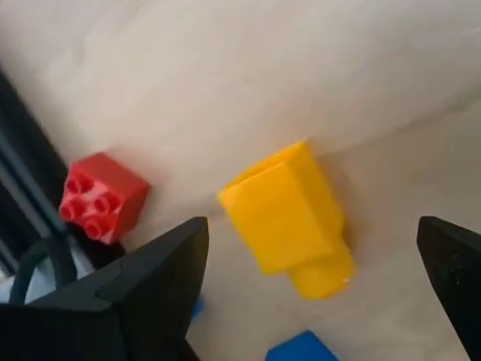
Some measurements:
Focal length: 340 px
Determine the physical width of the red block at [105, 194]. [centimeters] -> About 3.9 centimeters across.
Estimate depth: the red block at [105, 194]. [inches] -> I'd estimate 6.1 inches.
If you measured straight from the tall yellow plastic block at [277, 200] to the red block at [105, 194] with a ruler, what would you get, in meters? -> Roughly 0.089 meters.
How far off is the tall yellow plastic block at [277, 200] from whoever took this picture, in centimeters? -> Looks like 11.7 centimeters.
